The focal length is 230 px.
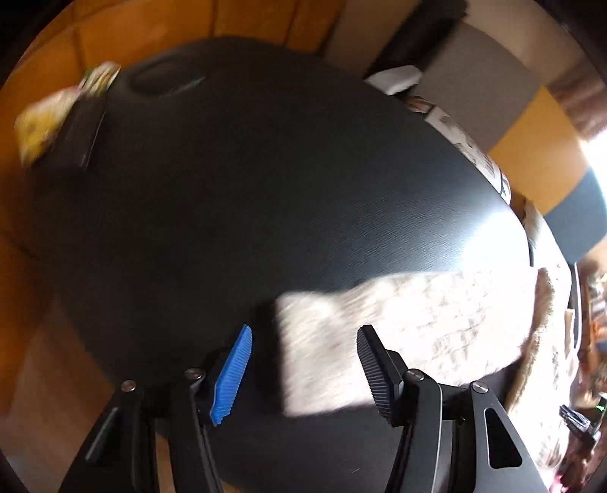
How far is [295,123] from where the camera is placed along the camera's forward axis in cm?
22.0

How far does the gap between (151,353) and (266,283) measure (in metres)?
0.094

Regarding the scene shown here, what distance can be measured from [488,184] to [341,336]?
38.8 centimetres

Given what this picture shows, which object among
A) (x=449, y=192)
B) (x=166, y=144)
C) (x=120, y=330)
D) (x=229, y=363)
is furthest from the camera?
(x=449, y=192)

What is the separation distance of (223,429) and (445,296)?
0.695 feet

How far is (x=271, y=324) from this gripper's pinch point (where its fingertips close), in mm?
27

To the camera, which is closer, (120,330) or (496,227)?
(120,330)

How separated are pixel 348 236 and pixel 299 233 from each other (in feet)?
0.132

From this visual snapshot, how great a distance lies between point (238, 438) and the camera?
118 mm

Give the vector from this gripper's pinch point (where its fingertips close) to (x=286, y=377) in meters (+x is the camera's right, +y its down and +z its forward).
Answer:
(-0.010, 0.038, 0.008)

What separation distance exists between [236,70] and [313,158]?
0.214 meters

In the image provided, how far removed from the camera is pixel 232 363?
0.288 ft

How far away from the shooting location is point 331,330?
0.153 m

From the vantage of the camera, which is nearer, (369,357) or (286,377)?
(369,357)

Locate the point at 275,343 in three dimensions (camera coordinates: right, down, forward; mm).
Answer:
(-17, 51, 145)

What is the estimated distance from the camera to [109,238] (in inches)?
5.34

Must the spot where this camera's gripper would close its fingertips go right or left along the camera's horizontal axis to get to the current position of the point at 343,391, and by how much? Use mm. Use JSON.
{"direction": "right", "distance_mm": 28}

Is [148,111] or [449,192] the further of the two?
[449,192]

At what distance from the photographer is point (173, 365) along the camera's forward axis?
12.3 cm

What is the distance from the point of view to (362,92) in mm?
287

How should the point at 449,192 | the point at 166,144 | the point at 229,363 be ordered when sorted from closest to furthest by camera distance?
the point at 229,363
the point at 166,144
the point at 449,192

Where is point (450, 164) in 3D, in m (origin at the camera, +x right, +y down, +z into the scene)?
(0.223, -0.152, 0.275)

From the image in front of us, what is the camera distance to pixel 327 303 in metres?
0.160

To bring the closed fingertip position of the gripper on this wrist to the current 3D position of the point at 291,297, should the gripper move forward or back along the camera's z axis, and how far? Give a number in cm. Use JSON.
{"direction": "forward", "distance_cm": 2.6}

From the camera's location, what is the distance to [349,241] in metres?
0.183

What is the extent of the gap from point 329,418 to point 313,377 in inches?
1.38

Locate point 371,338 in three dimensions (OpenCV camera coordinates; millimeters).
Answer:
(32, 34, 101)
